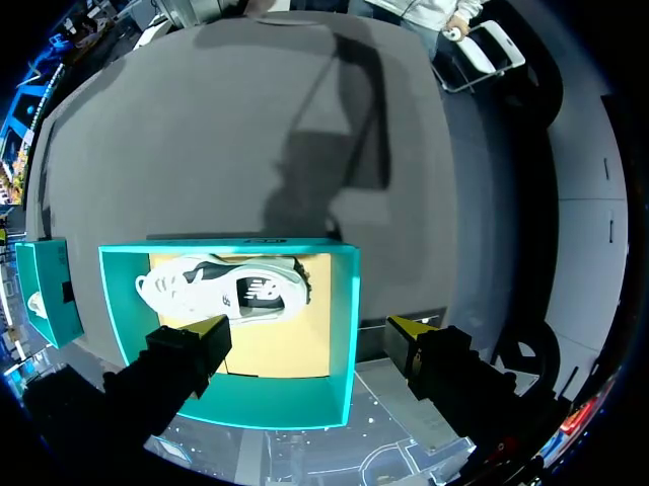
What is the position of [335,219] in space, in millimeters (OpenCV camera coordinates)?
(33, -38, 369)

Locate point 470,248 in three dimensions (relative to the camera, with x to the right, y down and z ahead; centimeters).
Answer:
(108.4, 5.2, 123.1)

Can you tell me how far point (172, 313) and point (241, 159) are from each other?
11.15 inches

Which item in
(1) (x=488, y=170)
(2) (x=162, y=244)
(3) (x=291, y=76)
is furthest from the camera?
(1) (x=488, y=170)

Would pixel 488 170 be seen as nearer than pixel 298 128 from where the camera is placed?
No

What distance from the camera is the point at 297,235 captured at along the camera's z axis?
36.4 centimetres

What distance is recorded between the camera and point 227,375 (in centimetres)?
35.8

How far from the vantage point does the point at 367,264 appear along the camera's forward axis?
381 millimetres

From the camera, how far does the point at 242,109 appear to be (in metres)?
0.336

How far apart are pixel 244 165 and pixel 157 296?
10.49 inches

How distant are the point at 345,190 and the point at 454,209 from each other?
25.3cm

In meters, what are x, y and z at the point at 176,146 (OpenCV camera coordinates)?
(-0.273, -0.187, 0.327)

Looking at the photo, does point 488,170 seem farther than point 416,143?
Yes

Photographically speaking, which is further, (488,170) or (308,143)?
(488,170)

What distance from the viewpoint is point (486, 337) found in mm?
1324

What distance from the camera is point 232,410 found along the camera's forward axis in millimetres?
266

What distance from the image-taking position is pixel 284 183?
0.356m

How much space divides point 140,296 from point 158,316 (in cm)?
7.3

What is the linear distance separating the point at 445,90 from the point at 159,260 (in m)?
1.949

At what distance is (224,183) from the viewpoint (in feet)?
1.131

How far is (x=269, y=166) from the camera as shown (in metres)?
0.351

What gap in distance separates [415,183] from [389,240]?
0.413ft

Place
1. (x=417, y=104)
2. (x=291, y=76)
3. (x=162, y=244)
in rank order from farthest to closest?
(x=417, y=104)
(x=291, y=76)
(x=162, y=244)
